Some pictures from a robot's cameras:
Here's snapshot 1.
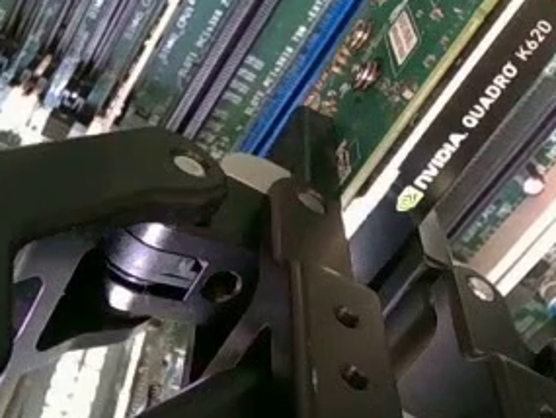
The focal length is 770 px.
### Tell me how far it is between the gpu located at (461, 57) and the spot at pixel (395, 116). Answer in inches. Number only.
0.6

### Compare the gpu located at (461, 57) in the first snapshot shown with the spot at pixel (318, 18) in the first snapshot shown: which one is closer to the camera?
gpu located at (461, 57) in the first snapshot shown

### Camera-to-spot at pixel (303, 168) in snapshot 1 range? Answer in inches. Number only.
5.2

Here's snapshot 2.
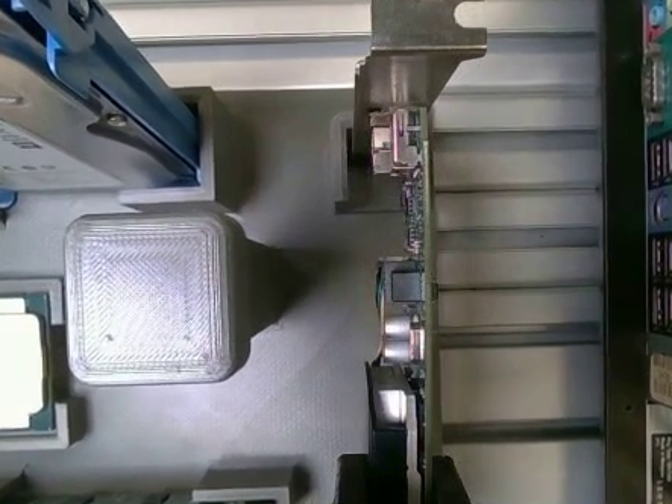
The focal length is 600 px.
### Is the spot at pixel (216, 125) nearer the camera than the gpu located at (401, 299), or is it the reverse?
gpu located at (401, 299)

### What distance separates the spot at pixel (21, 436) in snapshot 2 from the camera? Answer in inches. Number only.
8.8

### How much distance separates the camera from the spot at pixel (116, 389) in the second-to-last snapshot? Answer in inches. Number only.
8.7

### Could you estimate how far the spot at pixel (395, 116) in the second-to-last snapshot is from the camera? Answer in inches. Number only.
5.2

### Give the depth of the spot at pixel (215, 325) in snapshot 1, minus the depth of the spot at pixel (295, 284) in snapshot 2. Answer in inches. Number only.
-4.7

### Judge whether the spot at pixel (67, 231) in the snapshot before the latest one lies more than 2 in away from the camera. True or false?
true

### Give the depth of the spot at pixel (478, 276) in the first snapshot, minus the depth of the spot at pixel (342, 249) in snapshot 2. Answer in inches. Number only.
-4.0

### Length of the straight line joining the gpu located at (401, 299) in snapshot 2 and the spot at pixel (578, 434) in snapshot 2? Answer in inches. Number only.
5.4

